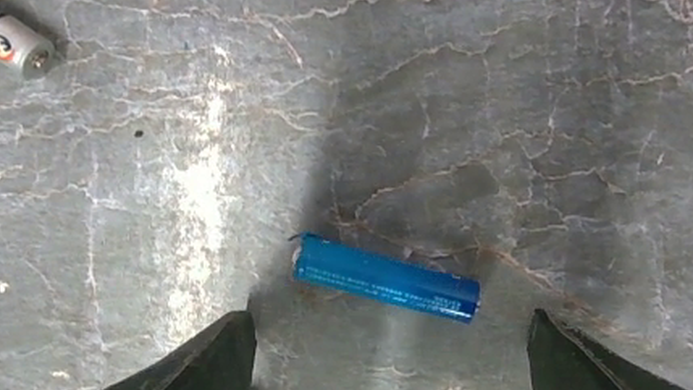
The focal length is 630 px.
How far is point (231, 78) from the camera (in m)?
0.139
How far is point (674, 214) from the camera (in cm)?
14.4
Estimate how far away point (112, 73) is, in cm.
14.0
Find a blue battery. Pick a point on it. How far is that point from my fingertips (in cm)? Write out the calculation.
Where the fingertips would meet: at (388, 326), depth ≈ 14.9 cm
Blue battery: at (323, 262), depth ≈ 14.2 cm
Ahead = object depth − fingertip depth = 14.2 − 14.9 = -0.7 cm
Right of the fingertips ≈ -1.4 cm
Down from the fingertips ≈ -1.5 cm
Total distance = √(ahead² + right² + down²) = √((-0.7)² + (-1.4)² + (-1.5)²) = 2.2 cm
